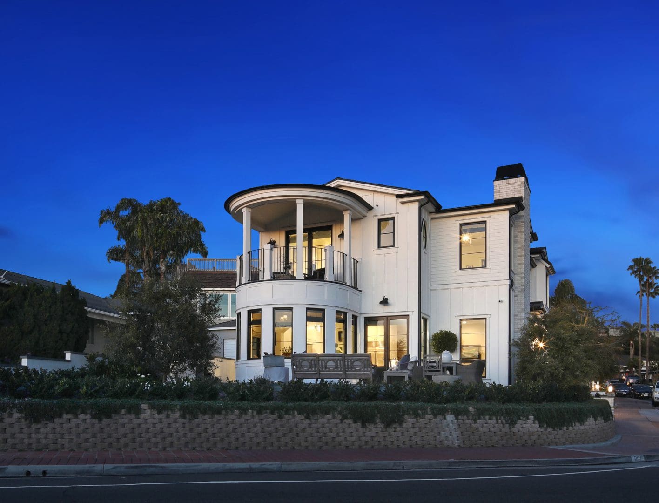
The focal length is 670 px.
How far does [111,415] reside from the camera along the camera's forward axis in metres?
11.2

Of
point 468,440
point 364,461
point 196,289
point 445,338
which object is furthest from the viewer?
point 445,338

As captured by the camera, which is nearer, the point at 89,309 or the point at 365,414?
the point at 365,414

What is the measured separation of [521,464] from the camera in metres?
11.3

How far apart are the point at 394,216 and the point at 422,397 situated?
9.83 m

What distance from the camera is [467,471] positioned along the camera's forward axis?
1041cm

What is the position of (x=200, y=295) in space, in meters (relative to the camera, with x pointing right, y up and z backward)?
(-3.67, -1.25, -18.94)

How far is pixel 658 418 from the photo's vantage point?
80.5 feet

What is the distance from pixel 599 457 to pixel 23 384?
10.4 metres

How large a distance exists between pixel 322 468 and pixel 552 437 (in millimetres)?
5701

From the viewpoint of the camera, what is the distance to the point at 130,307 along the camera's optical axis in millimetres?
17453

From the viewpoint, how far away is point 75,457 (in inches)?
401

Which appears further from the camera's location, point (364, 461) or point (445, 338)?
point (445, 338)

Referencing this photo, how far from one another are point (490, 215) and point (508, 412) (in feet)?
33.9

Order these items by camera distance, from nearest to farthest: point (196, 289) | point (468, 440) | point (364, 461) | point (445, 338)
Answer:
point (364, 461) → point (468, 440) → point (196, 289) → point (445, 338)

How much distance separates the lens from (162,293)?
17.9 meters

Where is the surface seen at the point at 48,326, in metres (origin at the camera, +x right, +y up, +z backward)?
(-8.41, -2.24, -19.95)

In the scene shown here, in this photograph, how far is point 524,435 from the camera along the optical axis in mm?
13383

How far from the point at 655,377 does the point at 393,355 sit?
227ft

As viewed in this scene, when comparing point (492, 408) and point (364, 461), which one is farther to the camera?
point (492, 408)

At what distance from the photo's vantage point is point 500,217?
2227cm

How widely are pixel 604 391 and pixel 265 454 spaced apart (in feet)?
139

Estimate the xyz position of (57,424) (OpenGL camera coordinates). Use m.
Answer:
(-4.46, -2.83, -10.92)
